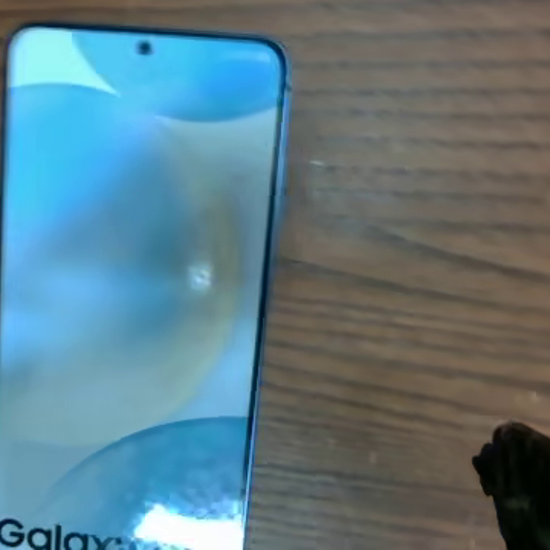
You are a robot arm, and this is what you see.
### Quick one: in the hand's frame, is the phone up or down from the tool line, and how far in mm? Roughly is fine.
13 mm up.

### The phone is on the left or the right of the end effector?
Left.

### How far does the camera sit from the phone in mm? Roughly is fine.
About 133 mm.

